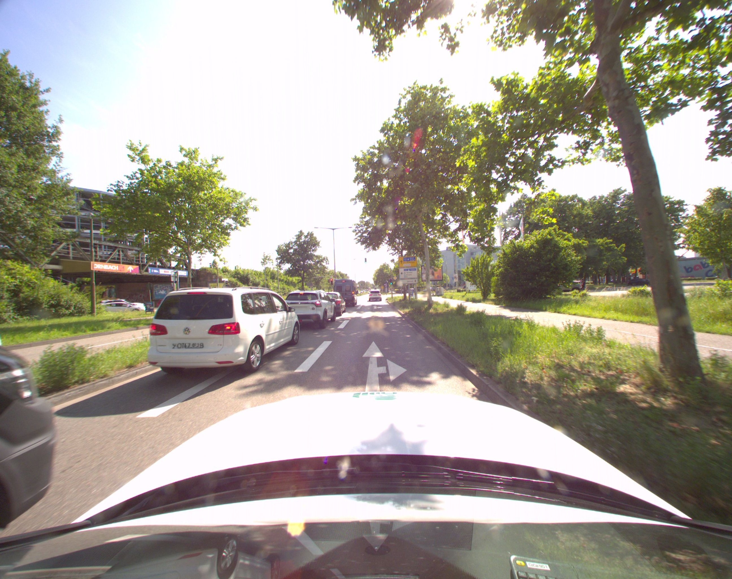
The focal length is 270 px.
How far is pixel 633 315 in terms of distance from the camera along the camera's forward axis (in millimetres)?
10957

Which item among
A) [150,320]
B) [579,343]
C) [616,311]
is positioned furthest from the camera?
[616,311]

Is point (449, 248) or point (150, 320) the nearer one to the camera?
point (150, 320)

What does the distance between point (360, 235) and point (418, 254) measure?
7144 mm

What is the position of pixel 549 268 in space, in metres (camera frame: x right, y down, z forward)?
(12.01, -1.28, 18.42)

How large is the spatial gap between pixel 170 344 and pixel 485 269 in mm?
27986

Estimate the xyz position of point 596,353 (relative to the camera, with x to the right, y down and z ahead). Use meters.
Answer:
(3.65, 1.05, 4.44)

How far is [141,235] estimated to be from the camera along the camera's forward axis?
18.7 m

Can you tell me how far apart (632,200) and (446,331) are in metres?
5.21

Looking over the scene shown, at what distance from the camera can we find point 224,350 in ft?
15.2

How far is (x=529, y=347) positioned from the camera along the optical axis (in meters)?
5.10

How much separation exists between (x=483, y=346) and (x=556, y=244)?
1741 centimetres

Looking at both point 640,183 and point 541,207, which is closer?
point 640,183

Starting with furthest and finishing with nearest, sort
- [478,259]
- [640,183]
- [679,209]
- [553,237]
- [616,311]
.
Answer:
[679,209], [478,259], [553,237], [616,311], [640,183]

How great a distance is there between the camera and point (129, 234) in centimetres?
2055

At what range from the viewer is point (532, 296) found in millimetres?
19965

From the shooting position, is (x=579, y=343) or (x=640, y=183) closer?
(x=640, y=183)

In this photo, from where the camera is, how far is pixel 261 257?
69.8 metres

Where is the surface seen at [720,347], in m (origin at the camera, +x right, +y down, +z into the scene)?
(7.99, 1.33, 6.26)

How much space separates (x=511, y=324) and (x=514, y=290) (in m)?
13.3

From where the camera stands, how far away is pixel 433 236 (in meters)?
29.3

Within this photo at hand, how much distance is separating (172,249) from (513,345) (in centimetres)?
2588

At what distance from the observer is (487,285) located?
1116 inches
